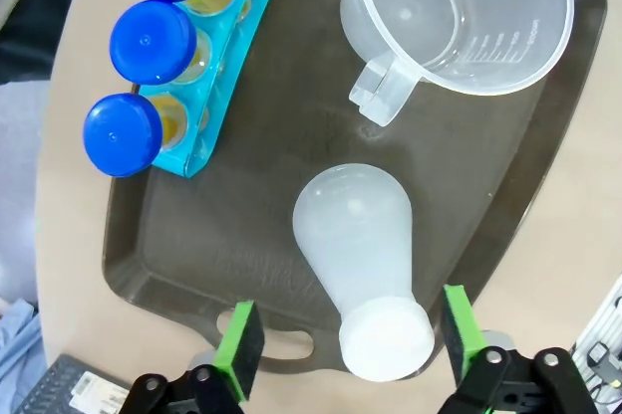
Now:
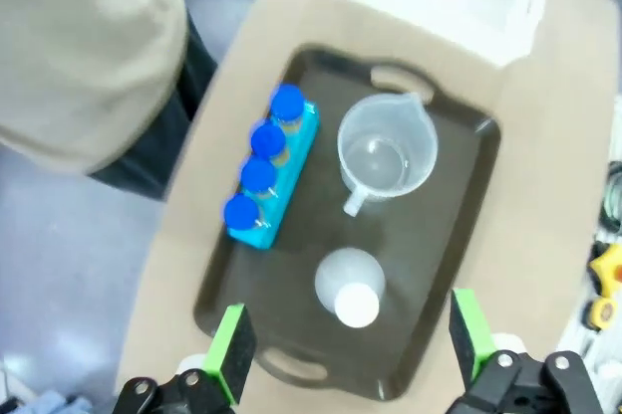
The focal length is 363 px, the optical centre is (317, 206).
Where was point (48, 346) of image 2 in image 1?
[10, 254]
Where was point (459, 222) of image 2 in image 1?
[535, 127]
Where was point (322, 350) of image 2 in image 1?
[308, 316]
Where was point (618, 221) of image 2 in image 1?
out of view
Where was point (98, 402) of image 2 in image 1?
hidden
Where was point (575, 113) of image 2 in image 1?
out of view
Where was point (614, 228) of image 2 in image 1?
out of view
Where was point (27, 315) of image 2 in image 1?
out of view
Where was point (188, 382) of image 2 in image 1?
on the gripper
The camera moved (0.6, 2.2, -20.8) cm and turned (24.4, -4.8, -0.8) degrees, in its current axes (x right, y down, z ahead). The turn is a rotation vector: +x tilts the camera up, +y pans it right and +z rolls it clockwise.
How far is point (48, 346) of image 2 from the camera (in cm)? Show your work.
In image 1: (10, 254)
Lens distortion: too large to triangulate
Estimated depth ~ 138.9 cm
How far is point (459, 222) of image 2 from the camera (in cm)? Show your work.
In image 1: (535, 127)
Lens distortion: too large to triangulate
Estimated depth ~ 43.3 cm
